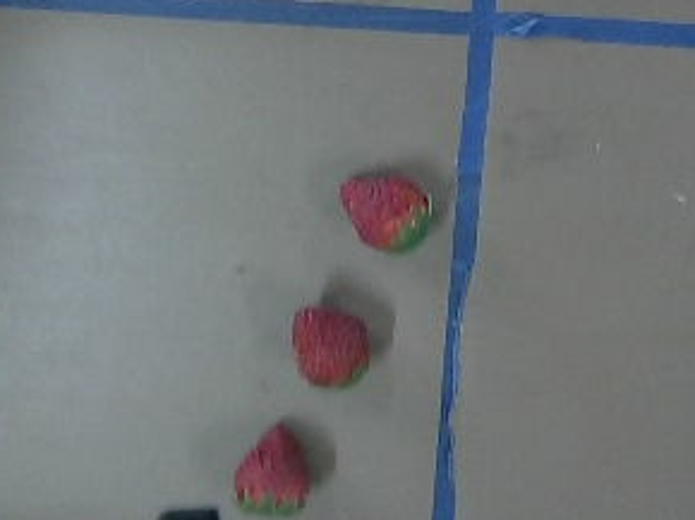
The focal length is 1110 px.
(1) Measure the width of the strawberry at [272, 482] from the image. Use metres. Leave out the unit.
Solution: 0.029
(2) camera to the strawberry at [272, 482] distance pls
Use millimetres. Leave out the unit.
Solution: 456
